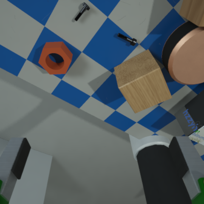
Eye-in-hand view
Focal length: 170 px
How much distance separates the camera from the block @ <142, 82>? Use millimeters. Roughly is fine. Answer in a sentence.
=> Relative to the camera, the block @ <142, 82> sits at a depth of 211 millimeters.
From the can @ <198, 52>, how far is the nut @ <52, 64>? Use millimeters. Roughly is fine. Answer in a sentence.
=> A straight line from the can @ <198, 52> to the nut @ <52, 64> would be 193 millimeters long.
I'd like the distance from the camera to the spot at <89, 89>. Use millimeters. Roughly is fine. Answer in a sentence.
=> Seen from the camera, the spot at <89, 89> lies at a depth of 282 millimeters.
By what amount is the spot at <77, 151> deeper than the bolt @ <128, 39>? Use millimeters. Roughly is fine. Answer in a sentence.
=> The distance from the camera to the spot at <77, 151> exceeds that to the bolt @ <128, 39> by 1258 millimeters.
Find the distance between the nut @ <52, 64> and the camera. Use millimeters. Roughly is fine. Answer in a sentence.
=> In this image, the depth of the nut @ <52, 64> is roughly 238 millimeters.
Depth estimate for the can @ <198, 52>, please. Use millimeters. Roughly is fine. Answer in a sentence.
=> The camera sees the can @ <198, 52> at a depth of 211 millimeters.
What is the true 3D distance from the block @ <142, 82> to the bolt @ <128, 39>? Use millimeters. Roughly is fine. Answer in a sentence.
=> Taking depth into account, the block @ <142, 82> and the bolt @ <128, 39> are 62 millimeters apart.
